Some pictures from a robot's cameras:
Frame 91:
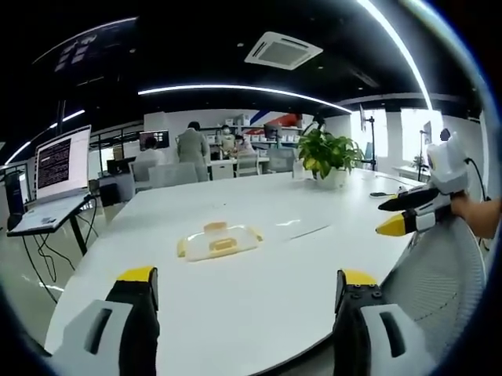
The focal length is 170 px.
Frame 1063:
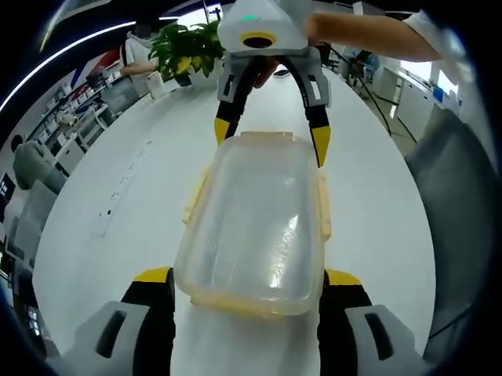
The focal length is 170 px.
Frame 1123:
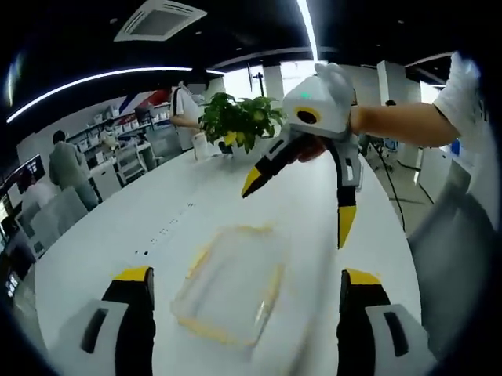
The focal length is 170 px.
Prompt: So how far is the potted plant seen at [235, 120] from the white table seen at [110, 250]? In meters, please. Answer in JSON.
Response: {"estimate_m": 0.620}

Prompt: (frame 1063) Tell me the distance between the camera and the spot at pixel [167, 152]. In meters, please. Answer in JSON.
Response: {"estimate_m": 0.321}

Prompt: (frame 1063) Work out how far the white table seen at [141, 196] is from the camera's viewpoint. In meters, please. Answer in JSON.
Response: {"estimate_m": 0.258}

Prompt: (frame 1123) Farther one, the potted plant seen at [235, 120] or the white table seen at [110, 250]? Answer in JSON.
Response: {"estimate": "potted plant"}

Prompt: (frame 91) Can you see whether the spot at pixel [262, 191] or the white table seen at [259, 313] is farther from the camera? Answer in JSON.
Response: {"estimate": "spot at pixel [262, 191]"}

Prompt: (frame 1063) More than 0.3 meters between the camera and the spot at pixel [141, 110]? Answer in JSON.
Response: {"estimate": true}

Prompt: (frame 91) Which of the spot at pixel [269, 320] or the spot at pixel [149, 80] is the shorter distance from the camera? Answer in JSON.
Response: {"estimate": "spot at pixel [269, 320]"}

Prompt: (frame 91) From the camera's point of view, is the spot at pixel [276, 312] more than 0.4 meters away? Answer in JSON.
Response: {"estimate": false}

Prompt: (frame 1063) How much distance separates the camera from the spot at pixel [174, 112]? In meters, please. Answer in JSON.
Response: {"estimate_m": 0.456}

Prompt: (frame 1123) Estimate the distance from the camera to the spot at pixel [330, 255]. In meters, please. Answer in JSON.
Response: {"estimate_m": 0.271}

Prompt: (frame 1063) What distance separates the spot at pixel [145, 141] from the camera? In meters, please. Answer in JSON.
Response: {"estimate_m": 0.377}

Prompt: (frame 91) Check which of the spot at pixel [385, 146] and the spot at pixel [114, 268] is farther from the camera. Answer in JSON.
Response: {"estimate": "spot at pixel [385, 146]"}

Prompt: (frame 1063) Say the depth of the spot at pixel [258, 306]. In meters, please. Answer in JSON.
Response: {"estimate_m": 0.094}

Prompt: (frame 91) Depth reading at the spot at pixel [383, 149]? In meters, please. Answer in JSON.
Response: {"estimate_m": 3.752}

